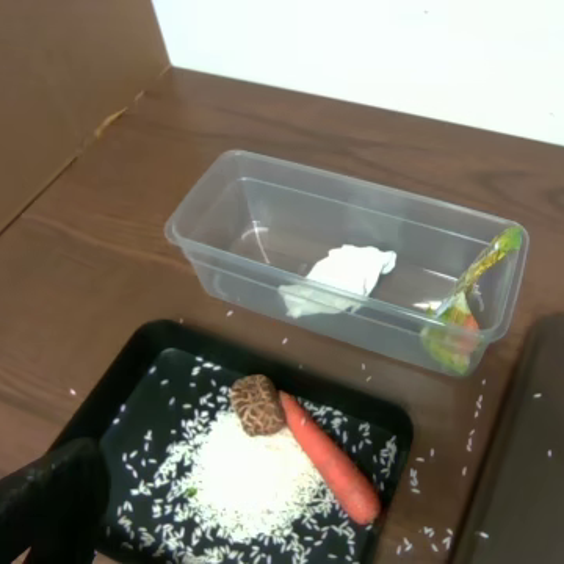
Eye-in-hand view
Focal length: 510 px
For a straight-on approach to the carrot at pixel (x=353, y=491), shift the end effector 0.1 cm right and 24.7 cm down.
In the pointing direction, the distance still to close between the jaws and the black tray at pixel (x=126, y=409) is 29.0 cm.
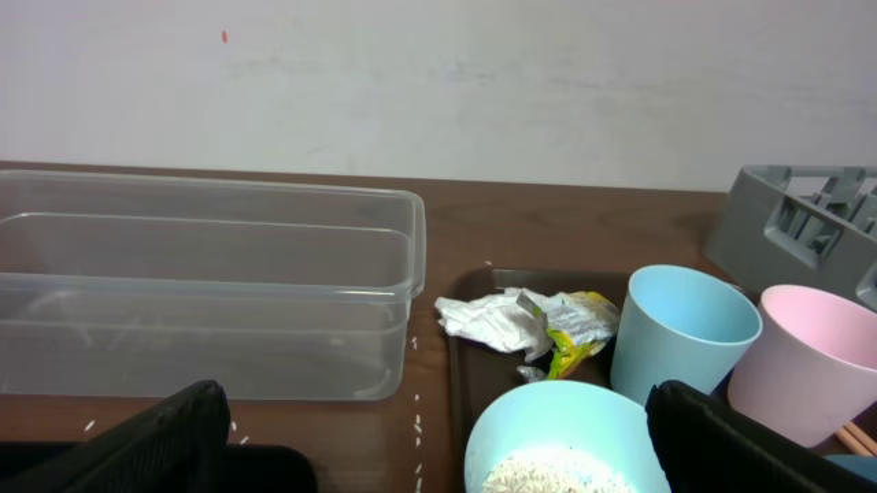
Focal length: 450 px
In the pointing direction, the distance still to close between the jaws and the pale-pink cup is 12.1 cm.
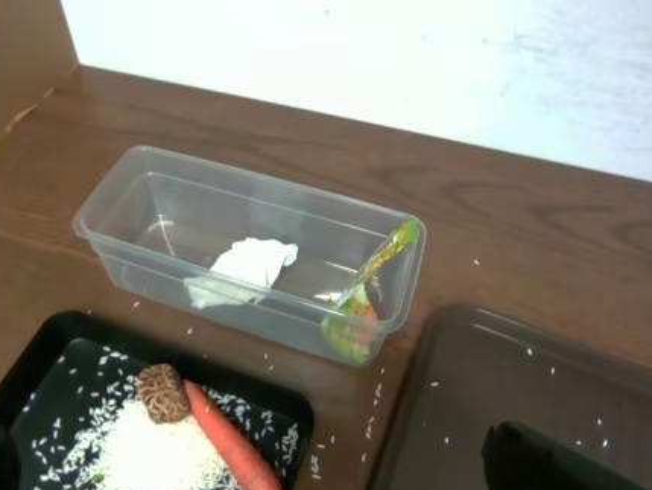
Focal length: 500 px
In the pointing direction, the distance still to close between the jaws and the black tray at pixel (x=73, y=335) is 34.4 cm.
